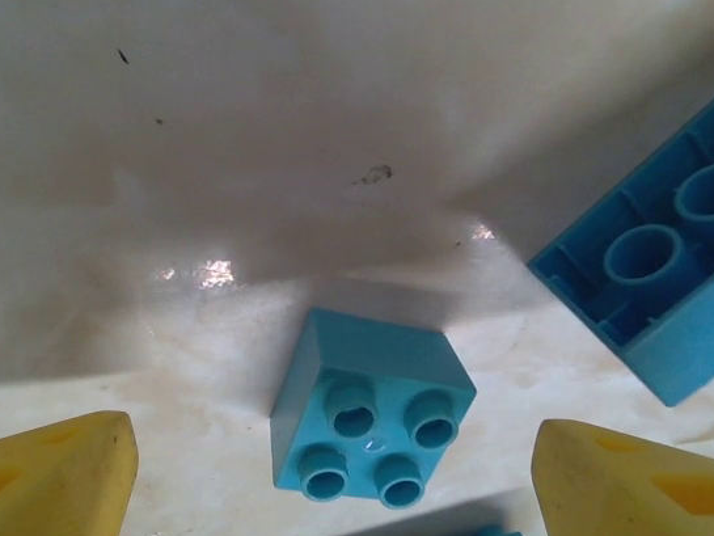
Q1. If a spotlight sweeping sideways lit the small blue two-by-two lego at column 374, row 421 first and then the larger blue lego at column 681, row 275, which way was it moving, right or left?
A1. right

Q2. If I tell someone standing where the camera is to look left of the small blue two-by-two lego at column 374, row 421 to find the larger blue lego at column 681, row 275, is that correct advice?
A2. no

